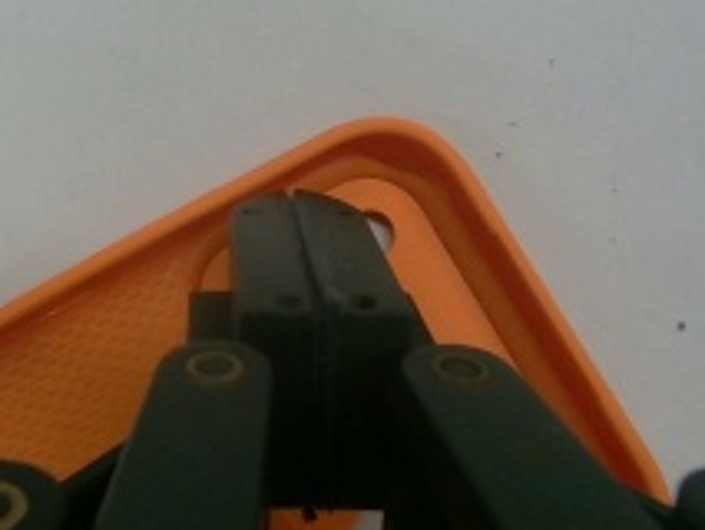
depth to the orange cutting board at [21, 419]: 3.6 inches
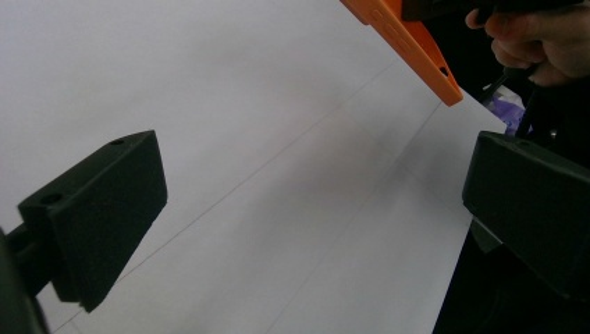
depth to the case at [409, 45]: 6.8 inches
